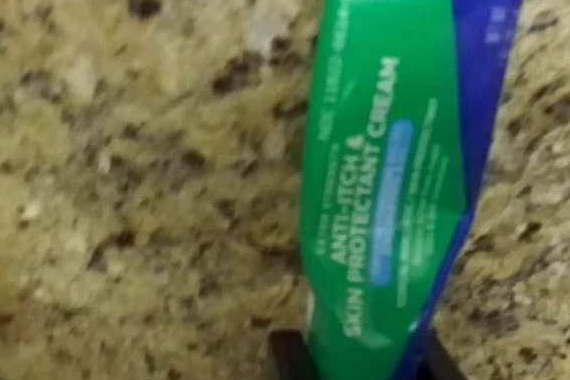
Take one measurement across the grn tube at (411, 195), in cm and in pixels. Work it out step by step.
Physical size ≈ 3.1 cm
Endpoints: (303, 166), (473, 212)
Size in the image = √((473 − 303)² + (212 − 166)²) = 176 px
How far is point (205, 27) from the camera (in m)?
0.206
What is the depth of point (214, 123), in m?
0.220
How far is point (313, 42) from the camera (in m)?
0.207
